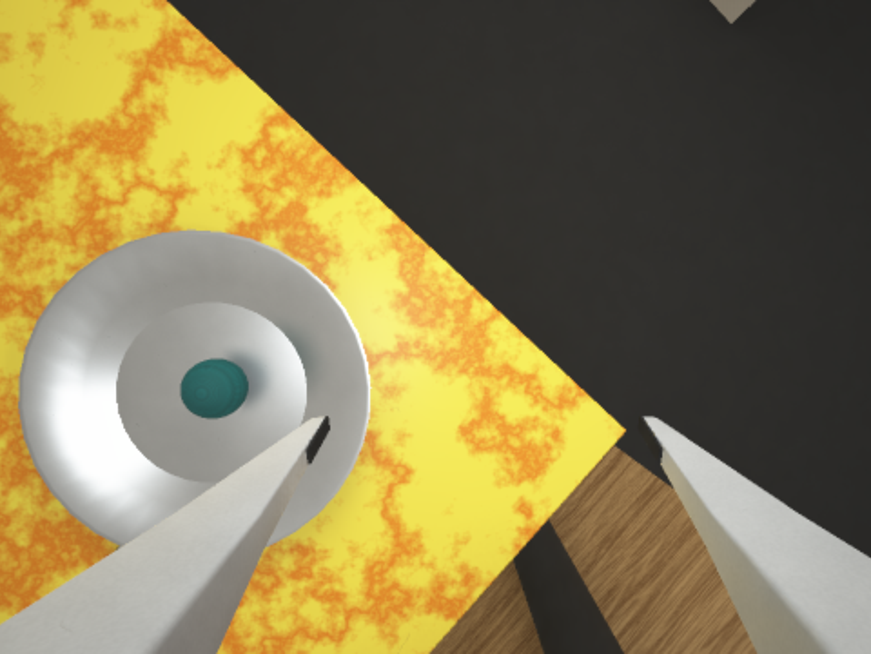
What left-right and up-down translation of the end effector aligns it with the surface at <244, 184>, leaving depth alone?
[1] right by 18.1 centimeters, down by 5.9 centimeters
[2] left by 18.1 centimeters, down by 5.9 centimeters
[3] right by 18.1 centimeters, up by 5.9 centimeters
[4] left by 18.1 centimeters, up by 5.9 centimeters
[4]
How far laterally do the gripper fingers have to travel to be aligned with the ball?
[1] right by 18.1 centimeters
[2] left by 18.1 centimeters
[2]
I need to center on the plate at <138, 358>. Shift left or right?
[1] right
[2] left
[2]
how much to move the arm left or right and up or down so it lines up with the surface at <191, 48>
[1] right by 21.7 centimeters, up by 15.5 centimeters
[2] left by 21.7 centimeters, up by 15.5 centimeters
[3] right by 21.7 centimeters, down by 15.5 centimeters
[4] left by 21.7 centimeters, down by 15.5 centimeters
[2]
